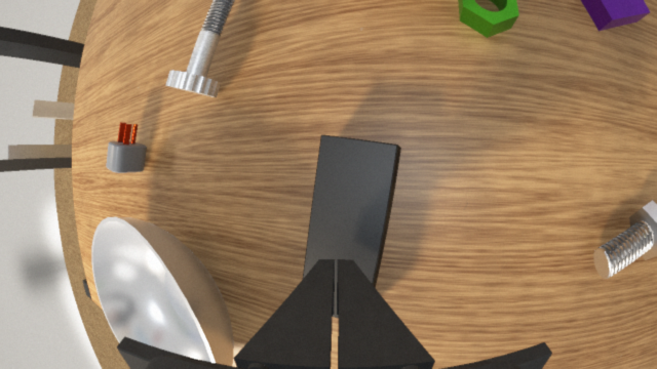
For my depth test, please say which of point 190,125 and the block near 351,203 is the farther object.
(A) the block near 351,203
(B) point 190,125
(B)
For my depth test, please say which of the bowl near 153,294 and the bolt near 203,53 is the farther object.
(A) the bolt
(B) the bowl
(B)
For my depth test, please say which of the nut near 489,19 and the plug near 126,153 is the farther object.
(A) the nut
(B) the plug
(B)
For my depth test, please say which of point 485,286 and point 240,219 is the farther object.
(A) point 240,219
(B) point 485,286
(A)
